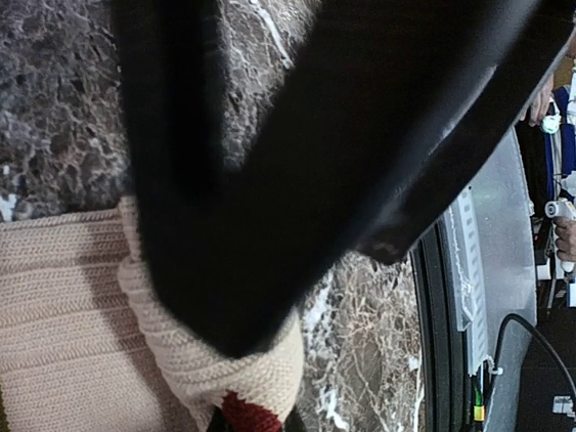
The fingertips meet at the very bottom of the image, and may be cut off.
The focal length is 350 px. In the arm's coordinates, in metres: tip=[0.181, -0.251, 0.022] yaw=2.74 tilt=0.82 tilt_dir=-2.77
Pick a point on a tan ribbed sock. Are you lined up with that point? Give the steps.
Tan ribbed sock: at (89, 403)
Going straight down, the gripper lands at: (229, 399)
Error right in the picture: about -0.046 m
Error up in the picture: about 0.008 m
Picture right, in the arm's axes = (cos(yaw), sin(yaw)) = (cos(2.74), sin(2.74)) = (-0.920, 0.391)
Picture up, in the arm's axes = (-sin(yaw), cos(yaw)) = (-0.391, -0.920)
Move = error right * picture right + error up * picture up = -0.046 * (-0.920, 0.391) + 0.008 * (-0.391, -0.920) = (0.039, -0.025) m
New position = tip + move = (0.181, -0.251) + (0.039, -0.025) = (0.220, -0.276) m
Length of the move = sqrt(0.039^2 + (-0.025)^2) = 0.046 m
Lined up (within 0.02 m)? 0.046 >= 0.02, so no
